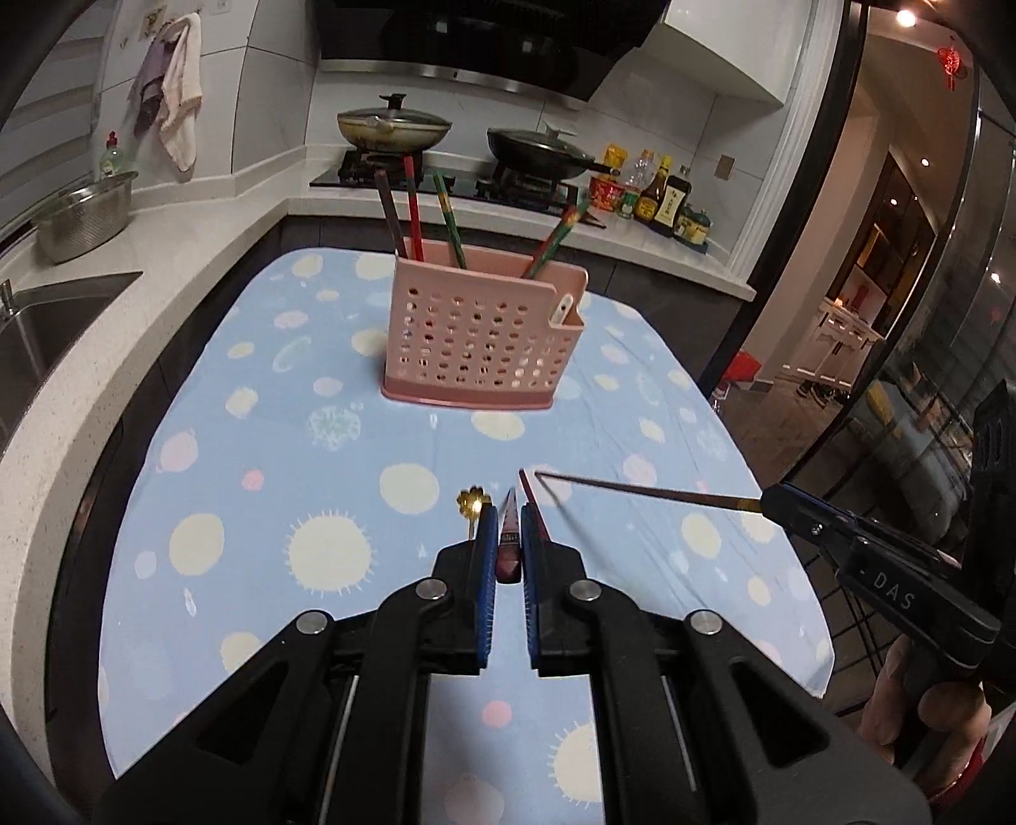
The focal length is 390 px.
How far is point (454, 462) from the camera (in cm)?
34.3
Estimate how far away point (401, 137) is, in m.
0.77
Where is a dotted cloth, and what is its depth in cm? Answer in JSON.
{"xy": [287, 491], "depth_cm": 26.9}
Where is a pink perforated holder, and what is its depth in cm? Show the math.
Location: (474, 339)
Edges: (390, 317), (578, 338)
Size in pixels = √((578 - 390)² + (338 - 317)²) = 189 px
True size ≈ 17.9 cm
Distance = focal length × true size / size in pixels = 390 × 17.9 / 189 = 36.9 cm
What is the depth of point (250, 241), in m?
0.51
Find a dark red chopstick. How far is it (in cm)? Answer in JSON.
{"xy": [407, 162], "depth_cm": 29.1}
